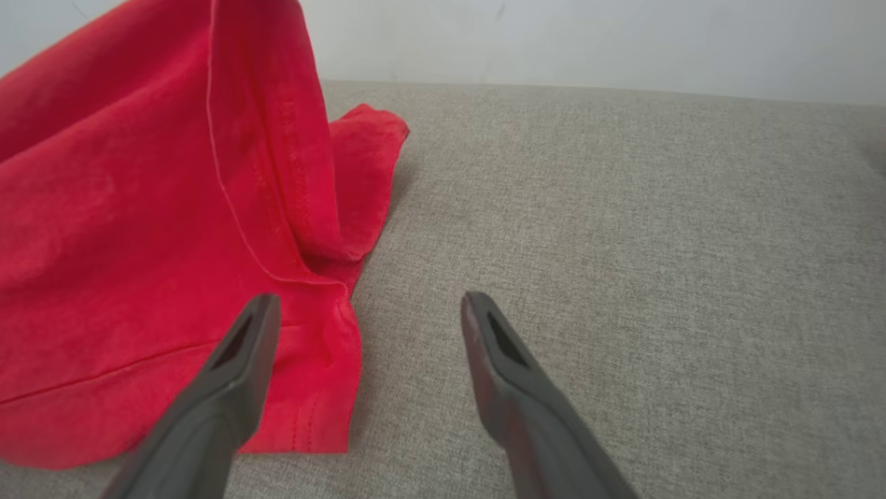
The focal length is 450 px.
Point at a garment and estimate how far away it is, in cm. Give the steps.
Position in the image: (26, 276)
Edges: (97, 20), (97, 459)
Span in the image = 459 - 20 = 439 px
Real span: about 14.2 cm
Distance = focal length * real span / span in the image = 450 * 14.2 / 439 = 14.6 cm
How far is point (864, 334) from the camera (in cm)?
14.7
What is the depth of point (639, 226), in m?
0.19
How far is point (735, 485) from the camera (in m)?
0.13
